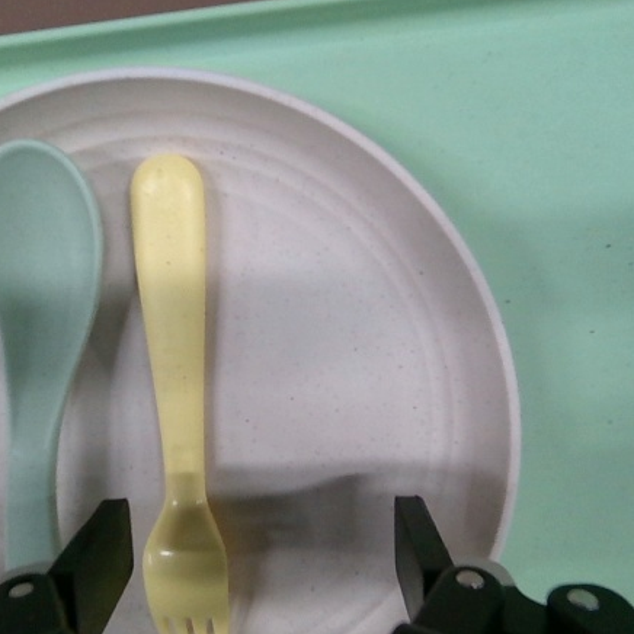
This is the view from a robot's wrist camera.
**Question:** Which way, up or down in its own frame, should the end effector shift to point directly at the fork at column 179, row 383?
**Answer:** up

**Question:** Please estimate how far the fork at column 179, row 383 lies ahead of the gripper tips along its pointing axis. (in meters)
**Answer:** 0.006

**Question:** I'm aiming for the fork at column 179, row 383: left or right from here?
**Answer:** left

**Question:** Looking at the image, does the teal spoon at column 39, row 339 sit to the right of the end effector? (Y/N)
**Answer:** N.

